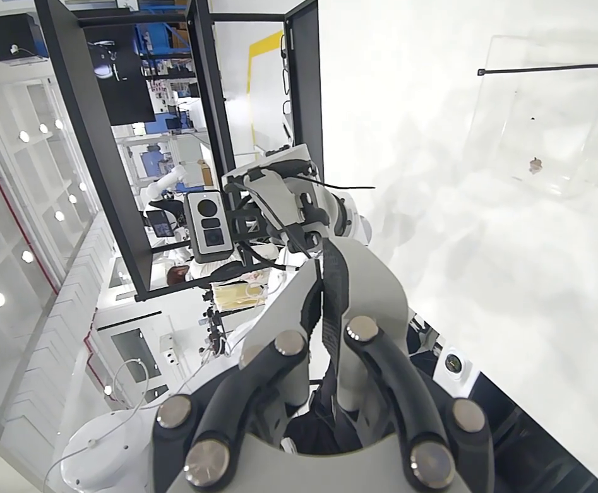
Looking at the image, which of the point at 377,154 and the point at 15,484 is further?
the point at 15,484

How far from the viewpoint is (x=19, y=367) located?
3.654 m

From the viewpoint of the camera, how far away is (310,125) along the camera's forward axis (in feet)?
3.080

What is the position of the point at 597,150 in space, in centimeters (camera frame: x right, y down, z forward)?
(20.9, -6.7, 18.4)

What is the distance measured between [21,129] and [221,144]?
17.002 ft

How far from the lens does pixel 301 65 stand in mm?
931

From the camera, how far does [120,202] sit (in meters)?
0.888

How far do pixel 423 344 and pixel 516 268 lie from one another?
934mm

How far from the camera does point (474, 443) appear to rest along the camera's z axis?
0.061 meters

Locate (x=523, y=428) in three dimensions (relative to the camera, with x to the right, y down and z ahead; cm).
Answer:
(50.3, 41.8, 62.2)

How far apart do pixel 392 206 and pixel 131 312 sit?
5.193 m

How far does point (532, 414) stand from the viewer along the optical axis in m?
0.288

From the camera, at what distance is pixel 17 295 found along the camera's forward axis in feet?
13.186

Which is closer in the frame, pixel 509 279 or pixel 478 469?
pixel 478 469

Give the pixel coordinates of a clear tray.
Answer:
[568, 123]

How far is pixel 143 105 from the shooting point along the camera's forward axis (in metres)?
4.021

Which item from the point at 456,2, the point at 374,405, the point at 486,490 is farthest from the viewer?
the point at 456,2

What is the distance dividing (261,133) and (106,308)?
350.4 centimetres
